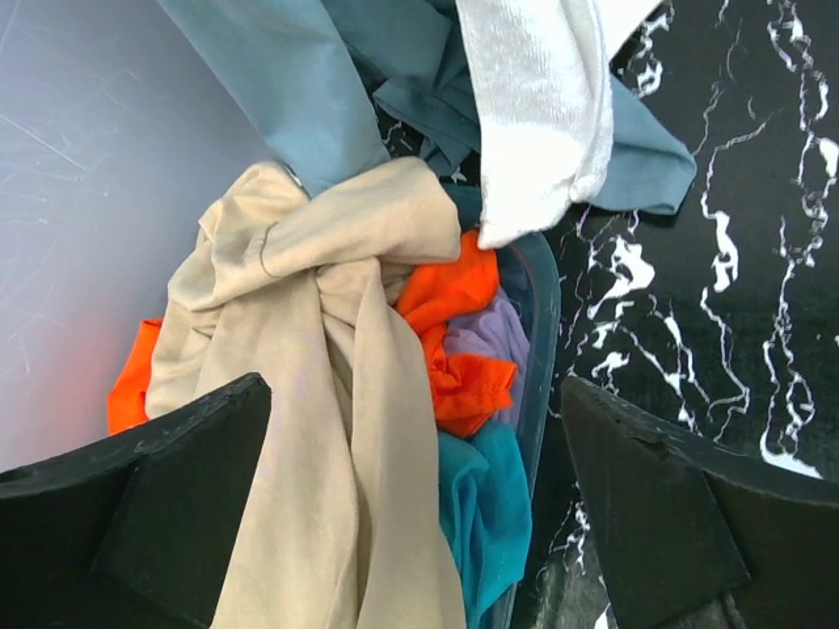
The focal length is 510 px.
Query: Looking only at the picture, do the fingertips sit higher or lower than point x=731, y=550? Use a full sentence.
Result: The fingertips are higher in the picture.
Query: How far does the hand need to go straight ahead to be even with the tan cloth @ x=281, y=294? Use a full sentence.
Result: Depth-wise, along the approach, the tan cloth @ x=281, y=294 lies in front of the fingers by 9.8 cm.
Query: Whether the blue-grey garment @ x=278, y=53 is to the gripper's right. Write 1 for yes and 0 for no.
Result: 0
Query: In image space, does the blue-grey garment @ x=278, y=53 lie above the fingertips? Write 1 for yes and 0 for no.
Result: 1.
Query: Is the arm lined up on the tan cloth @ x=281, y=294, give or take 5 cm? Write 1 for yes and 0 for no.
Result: 0
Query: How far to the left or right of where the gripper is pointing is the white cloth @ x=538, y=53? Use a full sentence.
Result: In the left-right direction, the white cloth @ x=538, y=53 is displaced from the claw by 4.8 cm right.
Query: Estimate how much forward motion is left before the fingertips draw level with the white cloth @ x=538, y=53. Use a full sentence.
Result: Along where the gripper points, the separation between its tips and the white cloth @ x=538, y=53 is 13.3 cm.
